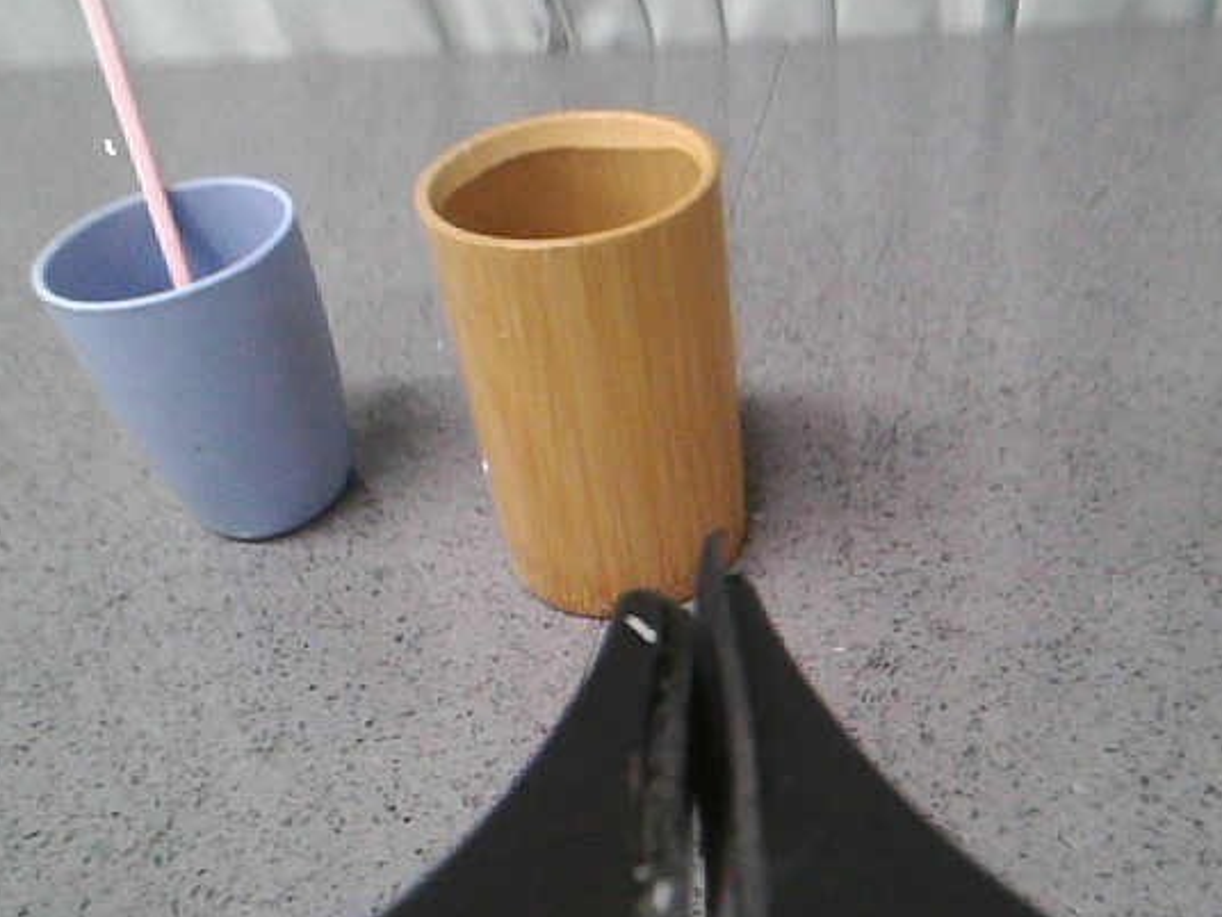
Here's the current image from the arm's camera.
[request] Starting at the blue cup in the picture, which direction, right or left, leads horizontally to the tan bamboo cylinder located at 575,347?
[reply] right
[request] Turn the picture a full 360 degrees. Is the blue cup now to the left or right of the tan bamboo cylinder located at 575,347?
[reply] left
